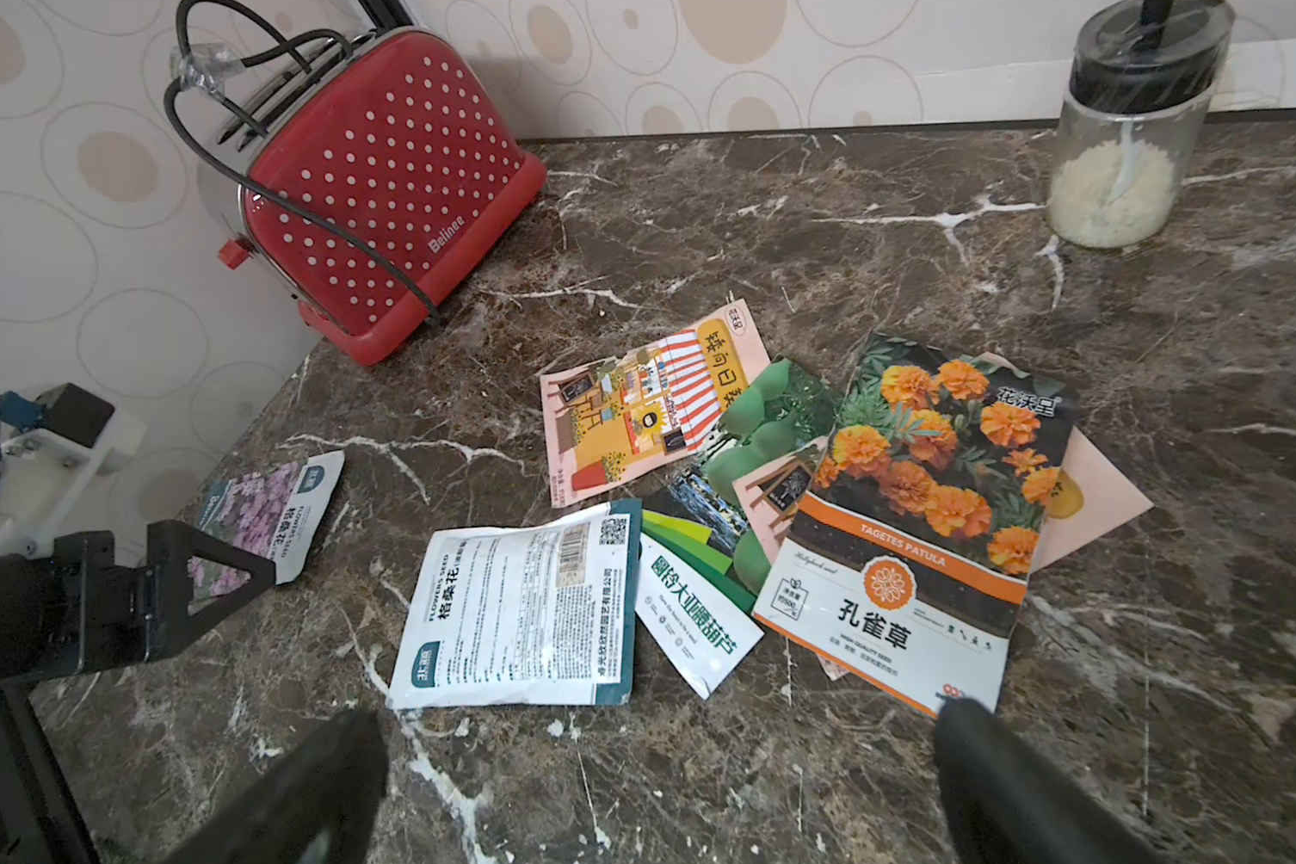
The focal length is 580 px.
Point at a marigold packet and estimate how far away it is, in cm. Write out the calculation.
Pixel: (934, 518)
Endpoints: (868, 679), (959, 356)
Span in pixels = √((959 − 868)² + (679 − 356)²) = 336 px
Physical span ≈ 17.1 cm
Distance = focal length × physical span ÷ span in pixels = 580 × 17.1 ÷ 336 = 29.5 cm
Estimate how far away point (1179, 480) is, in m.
0.275
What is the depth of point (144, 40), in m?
0.544
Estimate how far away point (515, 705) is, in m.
0.337
